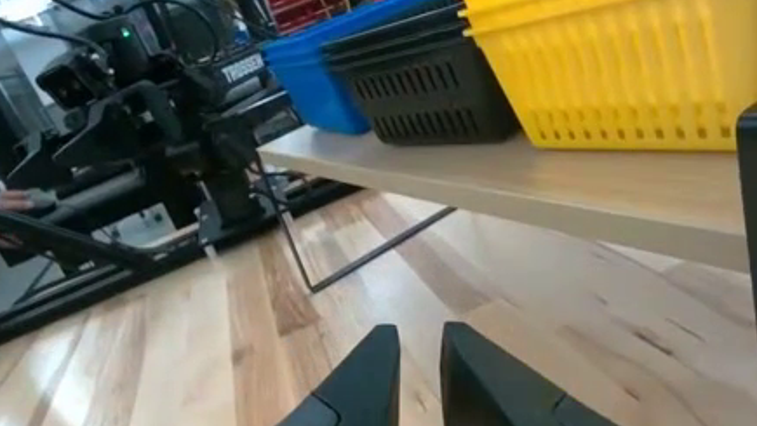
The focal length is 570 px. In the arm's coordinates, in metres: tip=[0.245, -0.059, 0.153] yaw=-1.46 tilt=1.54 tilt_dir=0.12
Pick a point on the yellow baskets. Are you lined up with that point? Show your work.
Yellow baskets: pixel (674, 40)
Spot straight below the gripper: below the picture
Gap right in the picture ≈ 0.097 m
Gap up in the picture ≈ 0.091 m
Picture right, in the arm's axes = (cos(yaw), sin(yaw)) = (cos(-1.46), sin(-1.46)) = (0.111, -0.994)
Picture up, in the arm's axes = (-sin(yaw), cos(yaw)) = (0.994, 0.111)
Move = gap right × picture right + gap up × picture up = 0.097 × (0.111, -0.994) + 0.091 × (0.994, 0.111) = (0.101, -0.086) m
Goal = tip + move = (0.245, -0.059) + (0.101, -0.086) = (0.346, -0.145) m
Length of the move = √(0.101² + (-0.086)²) = 0.133 m
Lined up (within 0.02 m)? 0.133 ≥ 0.02, so no
